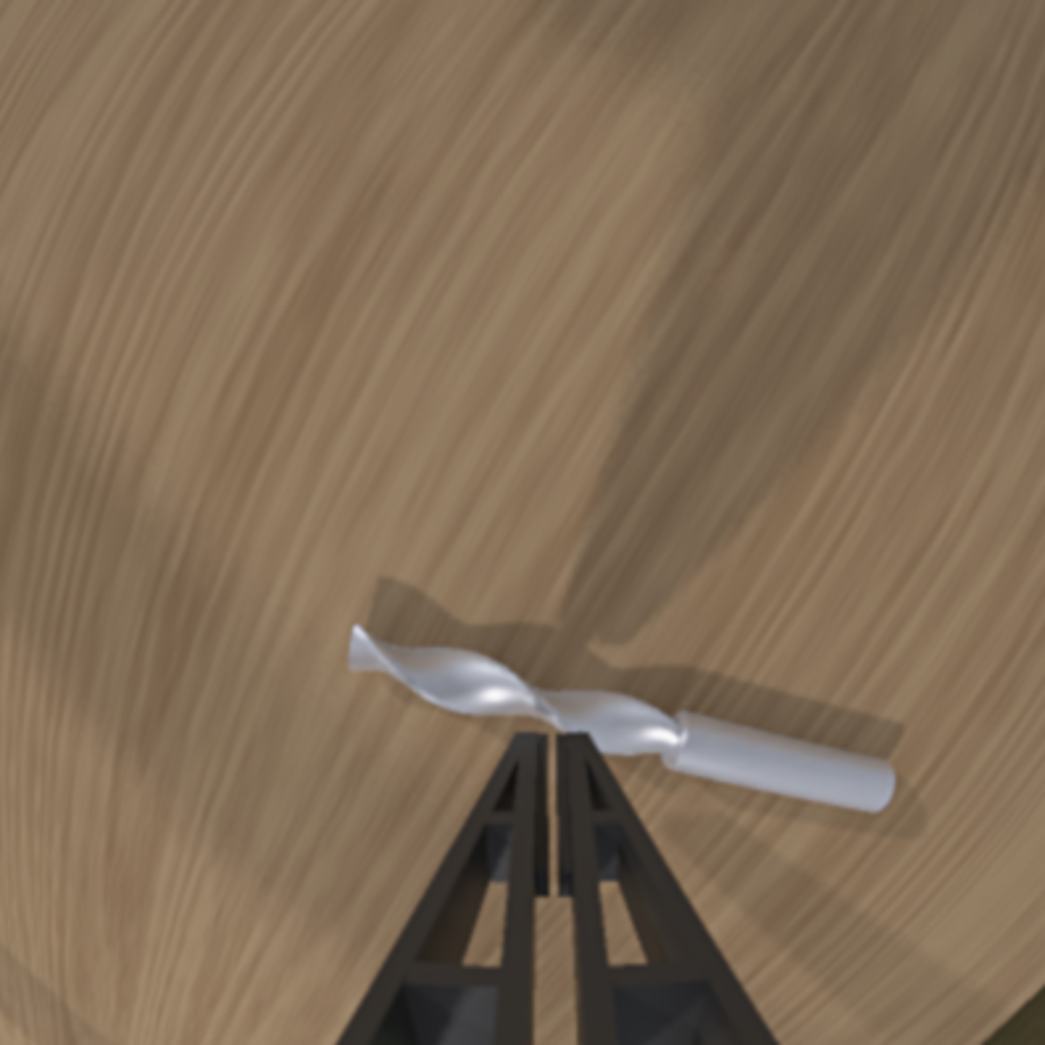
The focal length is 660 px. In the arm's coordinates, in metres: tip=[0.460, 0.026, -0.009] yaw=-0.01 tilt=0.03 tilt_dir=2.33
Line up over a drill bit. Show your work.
Drill bit: at (635, 727)
Where the gripper would land: (552, 724)
Offset right in the picture: about 0.016 m
Offset up in the picture: about -0.002 m
Picture right, in the arm's axes = (cos(yaw), sin(yaw)) = (cos(-0.01), sin(-0.01)) = (1.000, -0.010)
Picture up, in the arm's axes = (-sin(yaw), cos(yaw)) = (0.010, 1.000)
Move = offset right * picture right + offset up * picture up = 0.016 * (1.000, -0.010) + (-0.002) * (0.010, 1.000) = (0.016, -0.002) m
Goal = tip + move = (0.460, 0.026) + (0.016, -0.002) = (0.476, 0.024) m
Length of the move = sqrt(0.016^2 + (-0.002)^2) = 0.016 m
Lined up to begin with (within 0.02 m)? 0.016 < 0.02, so yes
